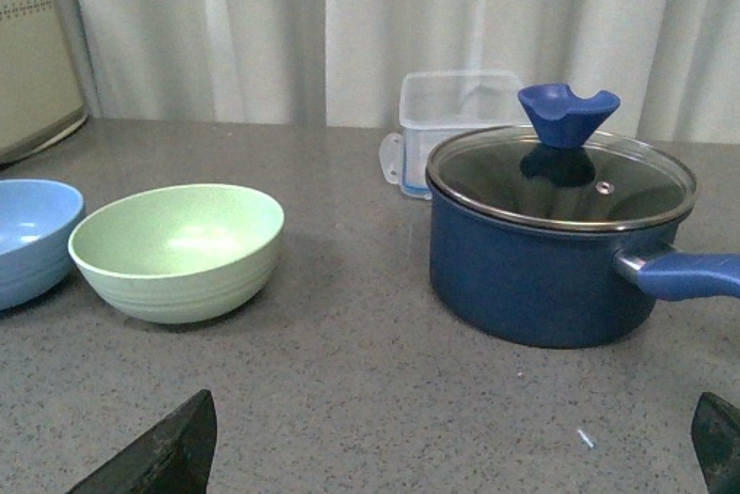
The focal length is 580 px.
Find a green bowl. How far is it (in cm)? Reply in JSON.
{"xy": [182, 254], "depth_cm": 43.6}
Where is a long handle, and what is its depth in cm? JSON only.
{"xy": [672, 276], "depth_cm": 28.3}
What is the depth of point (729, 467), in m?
0.09
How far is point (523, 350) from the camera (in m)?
0.36
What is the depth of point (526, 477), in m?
0.28
